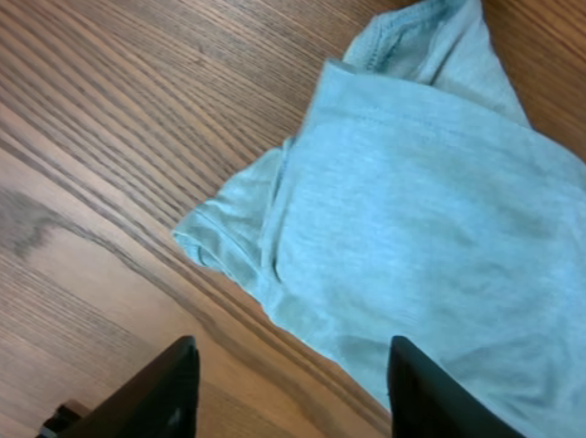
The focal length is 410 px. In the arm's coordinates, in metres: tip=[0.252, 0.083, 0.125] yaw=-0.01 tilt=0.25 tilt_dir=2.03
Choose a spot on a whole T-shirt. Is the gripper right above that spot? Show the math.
Whole T-shirt: at (415, 225)
Going straight down, the gripper lands at: (321, 226)
Error right in the image ≈ 0.046 m
Error up in the image ≈ 0.003 m
Image right, in the arm's axes = (cos(yaw), sin(yaw)) = (cos(-0.01), sin(-0.01)) = (1.000, -0.010)
Image up, in the arm's axes = (-sin(yaw), cos(yaw)) = (0.010, 1.000)
Move = error right * image right + error up * image up = 0.046 * (1.000, -0.010) + 0.003 * (0.010, 1.000) = (0.046, 0.003) m
Target = tip + move = (0.252, 0.083) + (0.046, 0.003) = (0.298, 0.086) m
Length of the move = sqrt(0.046^2 + 0.003^2) = 0.046 m
Lined up (within 0.02 m)? 0.046 >= 0.02, so no
